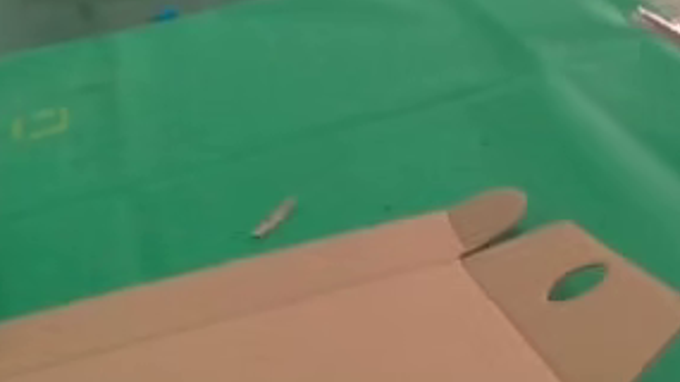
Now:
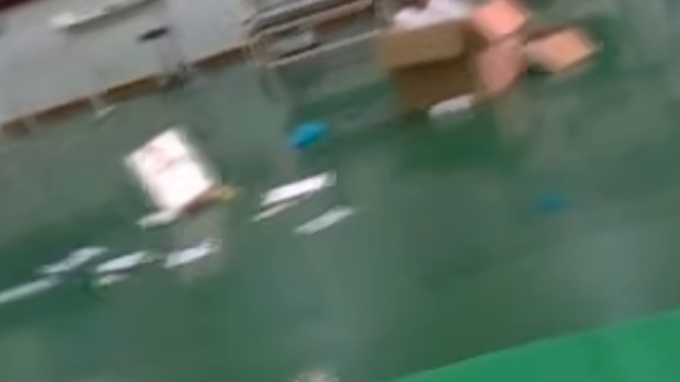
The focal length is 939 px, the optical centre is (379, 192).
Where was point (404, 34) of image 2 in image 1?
out of view
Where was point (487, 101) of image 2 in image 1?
out of view
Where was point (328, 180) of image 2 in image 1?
out of view
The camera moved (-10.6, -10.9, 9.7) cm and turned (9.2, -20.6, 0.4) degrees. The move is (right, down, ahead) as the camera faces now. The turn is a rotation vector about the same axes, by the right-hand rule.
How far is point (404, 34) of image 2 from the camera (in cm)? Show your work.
Match in image 1: out of view, so can't triangulate
Estimated depth ≈ 433.7 cm
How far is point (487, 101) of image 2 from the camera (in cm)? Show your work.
Match in image 1: out of view, so can't triangulate
Estimated depth ≈ 455.4 cm
